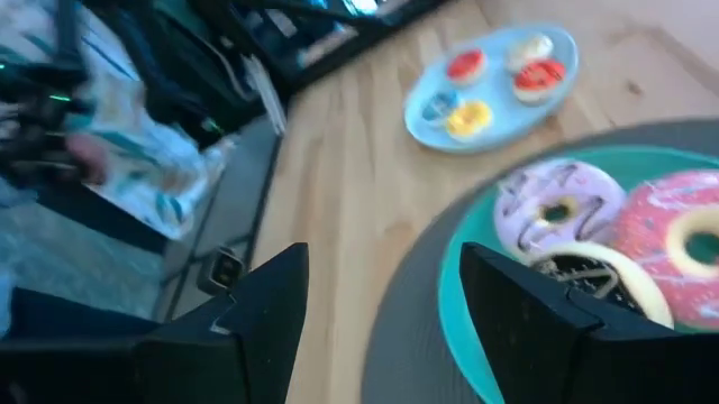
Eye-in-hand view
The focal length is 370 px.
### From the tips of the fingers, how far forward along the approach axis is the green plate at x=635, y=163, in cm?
Roughly 14.6 cm.

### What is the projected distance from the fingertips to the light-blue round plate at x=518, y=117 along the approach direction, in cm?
Roughly 26.8 cm.

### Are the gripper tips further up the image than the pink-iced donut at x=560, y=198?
No.

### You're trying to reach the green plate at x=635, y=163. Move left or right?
Right.

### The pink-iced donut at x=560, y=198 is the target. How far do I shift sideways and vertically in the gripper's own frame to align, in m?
Right 0.128 m, then down 0.031 m.

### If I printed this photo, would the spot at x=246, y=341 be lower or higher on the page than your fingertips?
Lower.

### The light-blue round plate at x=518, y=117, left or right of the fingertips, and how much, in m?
Right 0.145 m.

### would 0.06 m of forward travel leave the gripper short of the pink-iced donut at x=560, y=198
Yes.

